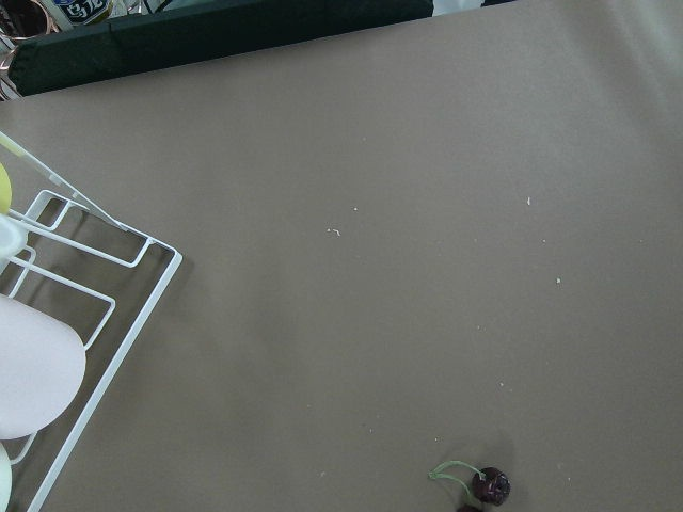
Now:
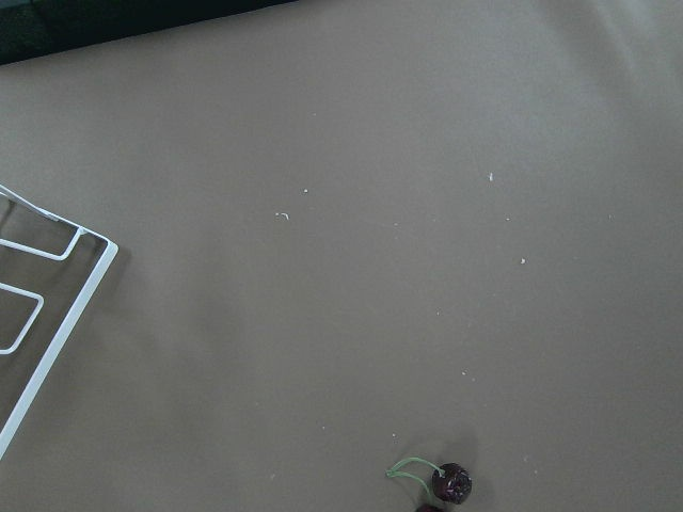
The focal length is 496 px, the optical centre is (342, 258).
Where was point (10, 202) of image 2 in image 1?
[83, 212]
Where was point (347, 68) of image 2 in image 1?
[395, 96]
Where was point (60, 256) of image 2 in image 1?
[130, 263]
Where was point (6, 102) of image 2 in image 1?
[81, 120]
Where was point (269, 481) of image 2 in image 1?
[320, 478]
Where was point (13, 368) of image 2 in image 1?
[88, 362]
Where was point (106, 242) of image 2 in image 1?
[172, 252]
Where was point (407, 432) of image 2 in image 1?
[448, 437]
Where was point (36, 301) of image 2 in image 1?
[109, 303]
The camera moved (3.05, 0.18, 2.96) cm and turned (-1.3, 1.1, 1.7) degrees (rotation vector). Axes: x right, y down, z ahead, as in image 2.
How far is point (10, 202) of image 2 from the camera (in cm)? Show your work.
Same point in image 1: (83, 212)
Lens distortion: small
With the camera's turn undone = (83, 212) rotated by (1.3, -1.1, -1.7) degrees = (69, 208)
Disparity in x = 69 - 10 = 59 px
Pixels from centre = 69 - 342 = -273 px
Depth = (focal length × move right - pixels from centre × move ahead) / disparity = (496 × 3.05 - (-273) × 2.96) / 59 = (1512.8 - (-808.08)) / 59 = 2320.88 / 59 = 39.3 cm
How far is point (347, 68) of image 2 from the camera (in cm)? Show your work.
Same point in image 1: (395, 96)
Lens distortion: small
With the camera's turn undone = (395, 96) rotated by (1.3, -1.1, -1.7) degrees = (381, 82)
Disparity in x = 381 - 347 = 34 px
Pixels from centre = 381 - 342 = 39 px
Depth = (focal length × move right - pixels from centre × move ahead) / disparity = (496 × 3.05 - 39 × 2.96) / 34 = (1512.8 - 115.44) / 34 = 1397.36 / 34 = 41.1 cm
